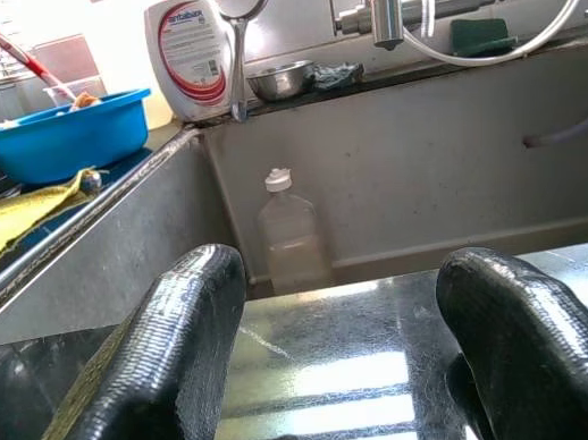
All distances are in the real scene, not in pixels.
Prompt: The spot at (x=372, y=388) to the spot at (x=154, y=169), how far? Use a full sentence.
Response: The vector from the spot at (x=372, y=388) to the spot at (x=154, y=169) has a length of 35.8 cm.

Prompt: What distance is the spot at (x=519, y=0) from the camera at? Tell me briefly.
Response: The spot at (x=519, y=0) is at a depth of 50.5 cm.

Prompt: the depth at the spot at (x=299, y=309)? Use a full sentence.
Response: The spot at (x=299, y=309) lies at roughly 13.0 cm from the camera.

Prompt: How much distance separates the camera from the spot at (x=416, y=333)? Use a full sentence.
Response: Relative to the camera, the spot at (x=416, y=333) sits at a depth of 11.0 cm.

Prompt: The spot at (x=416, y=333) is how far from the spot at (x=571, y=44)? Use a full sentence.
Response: Between the spot at (x=571, y=44) and the spot at (x=416, y=333), the distance is 50.3 cm.

